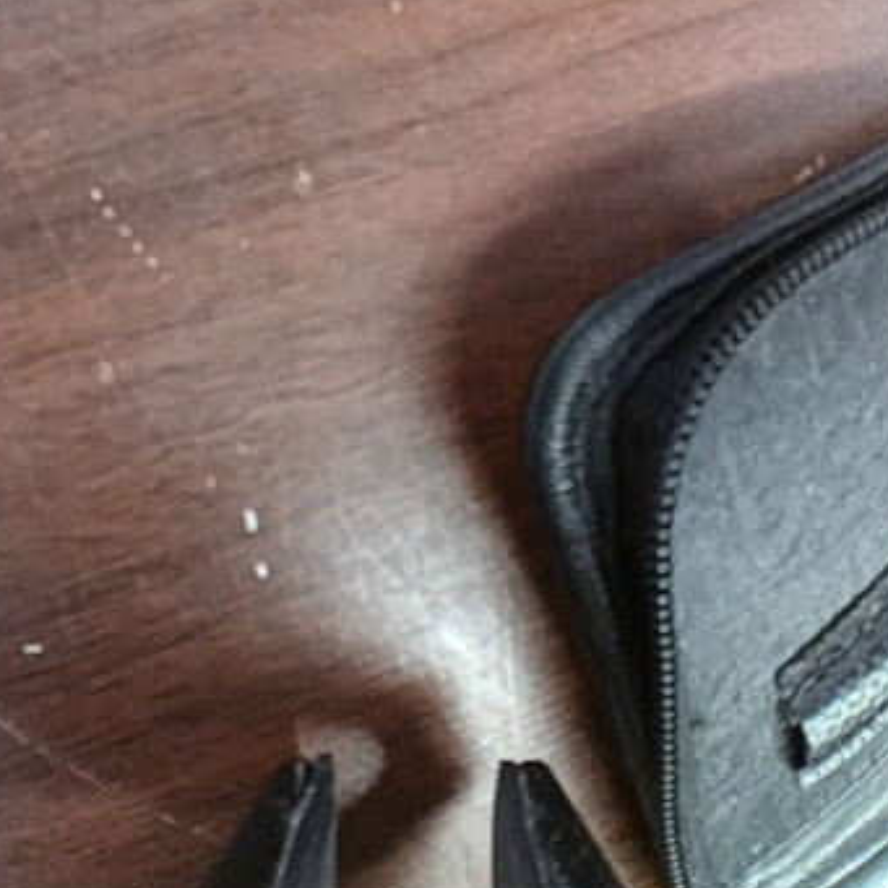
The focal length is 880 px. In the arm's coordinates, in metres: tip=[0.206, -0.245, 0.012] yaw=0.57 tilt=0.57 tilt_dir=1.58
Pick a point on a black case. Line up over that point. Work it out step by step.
Black case: pixel (878, 457)
Where the gripper would land: (397, 780)
Gap right in the picture ≈ 0.063 m
Gap up in the picture ≈ 0.039 m
Picture right, in the arm's axes = (cos(yaw), sin(yaw)) = (cos(0.57), sin(0.57)) = (0.842, 0.540)
Picture up, in the arm's axes = (-sin(yaw), cos(yaw)) = (-0.540, 0.842)
Move = gap right · picture right + gap up · picture up = 0.063 · (0.842, 0.540) + 0.039 · (-0.540, 0.842) = (0.032, 0.067) m
Goal = tip + move = (0.206, -0.245) + (0.032, 0.067) = (0.238, -0.178) m
Distance to move = √(0.032² + 0.067²) = 0.074 m
Lined up already (within 0.02 m)? 0.074 ≥ 0.02, so no
